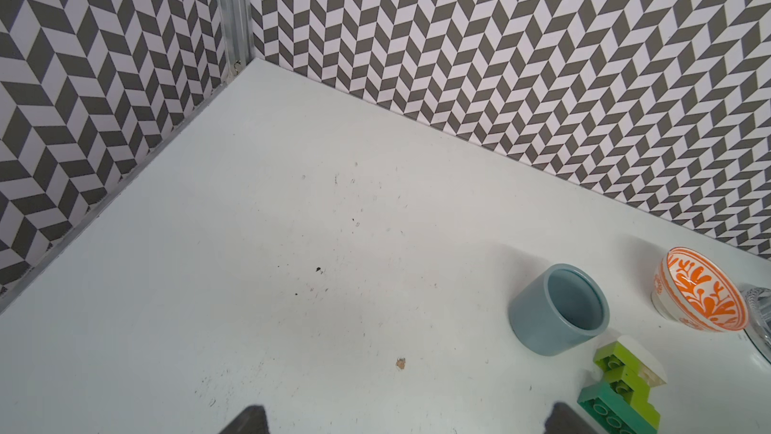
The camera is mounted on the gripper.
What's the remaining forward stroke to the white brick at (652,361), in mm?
204
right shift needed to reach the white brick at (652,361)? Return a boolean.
true
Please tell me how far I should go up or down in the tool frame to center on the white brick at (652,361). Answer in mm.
down 204
